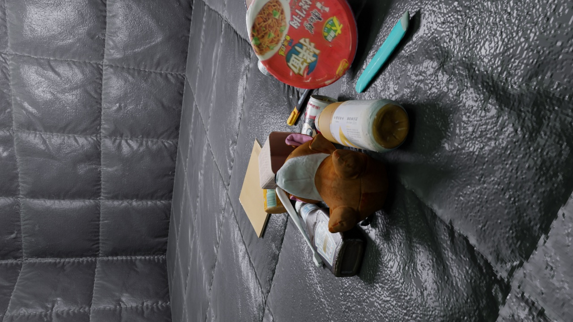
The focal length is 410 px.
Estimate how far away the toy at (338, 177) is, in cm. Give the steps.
Edges: (284, 162), (382, 207)
Physical span across the line of sight: about 15.8 cm
Apparent span = sqrt((382 - 284)^2 + (207 - 162)^2) = 108 px
Distance = focal length * physical span / apparent span = 410 * 15.8 / 108 = 60.0 cm
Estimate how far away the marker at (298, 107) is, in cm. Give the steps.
Edges: (310, 89), (289, 125)
Physical span across the line of sight: about 8.7 cm
Apparent span = sqrt((310 - 289)^2 + (125 - 89)^2) = 42 px
Distance = focal length * physical span / apparent span = 410 * 8.7 / 42 = 84.9 cm
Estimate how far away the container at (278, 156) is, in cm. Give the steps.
Edges: (289, 132), (261, 188)
Physical span across the line of sight: about 12.4 cm
Apparent span = sqrt((289 - 261)^2 + (188 - 132)^2) = 63 px
Distance = focal length * physical span / apparent span = 410 * 12.4 / 63 = 80.7 cm
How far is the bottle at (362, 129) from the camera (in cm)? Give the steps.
Edges: (315, 124), (409, 124)
Physical span across the line of sight: about 13.6 cm
Apparent span = 409 - 315 = 94 px
Distance = focal length * physical span / apparent span = 410 * 13.6 / 94 = 59.3 cm
